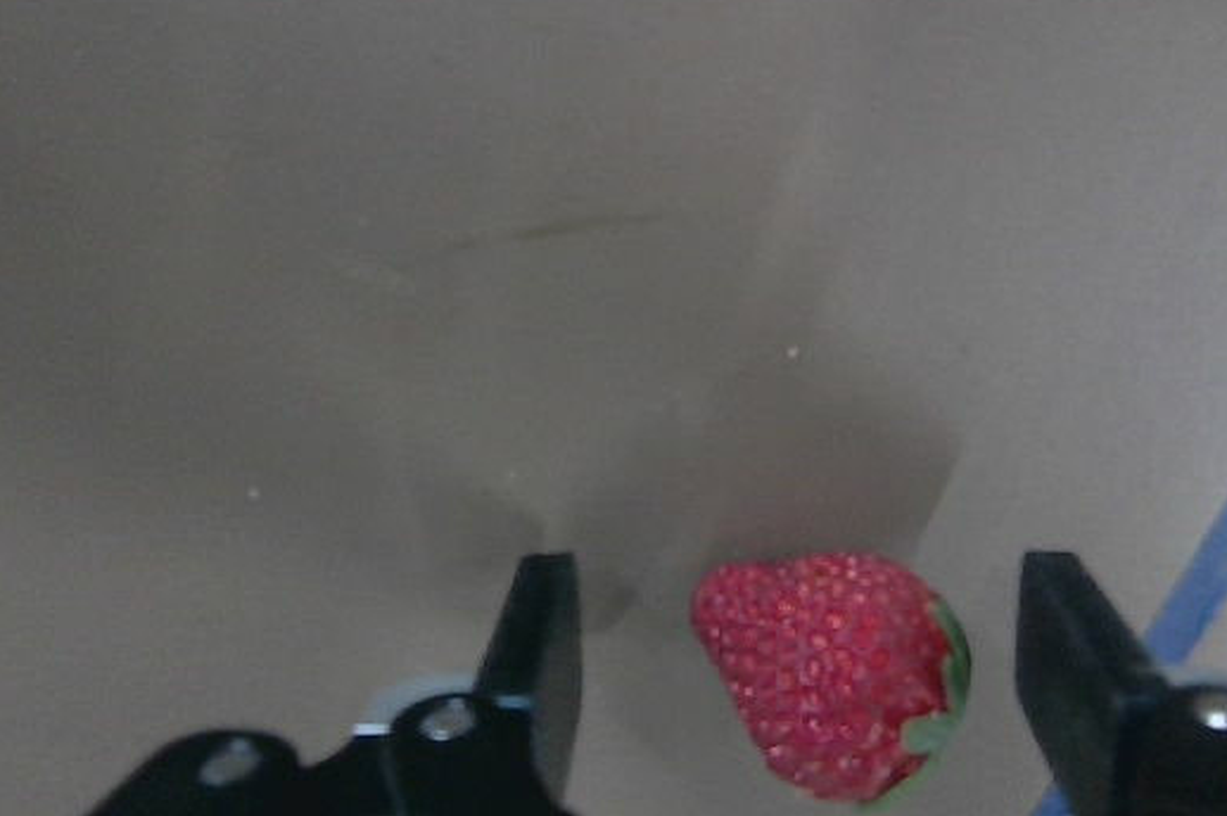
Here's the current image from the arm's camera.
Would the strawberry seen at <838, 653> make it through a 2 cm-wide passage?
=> no
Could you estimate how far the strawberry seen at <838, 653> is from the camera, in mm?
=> The distance between the lens and the strawberry seen at <838, 653> is 139 mm.
